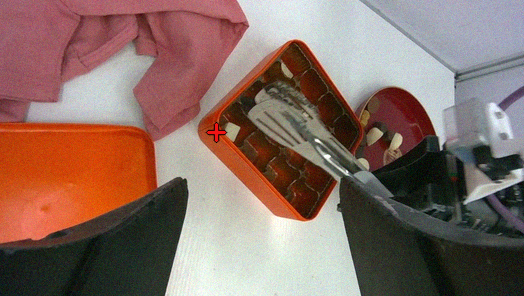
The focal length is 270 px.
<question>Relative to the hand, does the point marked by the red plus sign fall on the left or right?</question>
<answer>Left</answer>
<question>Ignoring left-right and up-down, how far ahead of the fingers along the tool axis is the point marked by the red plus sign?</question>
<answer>Approximately 11.6 cm</answer>
